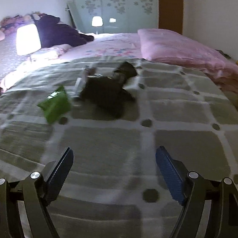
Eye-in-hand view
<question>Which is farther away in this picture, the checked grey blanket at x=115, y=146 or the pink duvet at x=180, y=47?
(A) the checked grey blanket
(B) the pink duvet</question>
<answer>(B)</answer>
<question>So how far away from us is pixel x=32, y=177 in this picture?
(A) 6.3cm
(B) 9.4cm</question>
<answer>(A)</answer>
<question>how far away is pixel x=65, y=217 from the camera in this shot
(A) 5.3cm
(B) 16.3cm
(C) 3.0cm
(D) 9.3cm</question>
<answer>(D)</answer>
